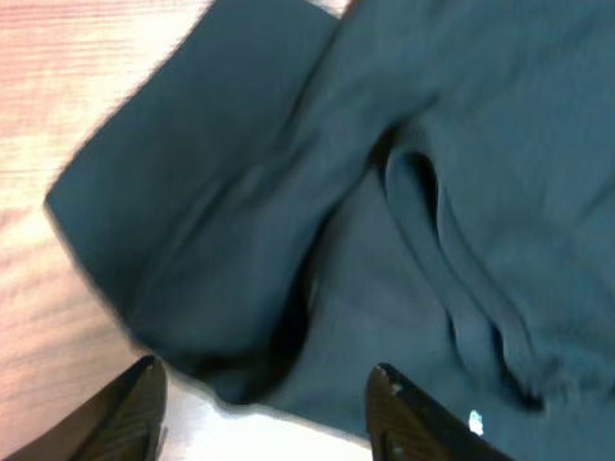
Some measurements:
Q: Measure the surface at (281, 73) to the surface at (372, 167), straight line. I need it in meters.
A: Roughly 0.061 metres
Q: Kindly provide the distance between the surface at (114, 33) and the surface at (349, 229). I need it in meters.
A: Roughly 0.138 metres
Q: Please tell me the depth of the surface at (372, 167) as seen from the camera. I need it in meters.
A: Roughly 0.202 metres
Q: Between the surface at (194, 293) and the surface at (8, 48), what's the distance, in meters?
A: Roughly 0.135 metres
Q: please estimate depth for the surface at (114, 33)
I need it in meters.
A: Roughly 0.178 metres
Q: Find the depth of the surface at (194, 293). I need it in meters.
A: Roughly 0.179 metres
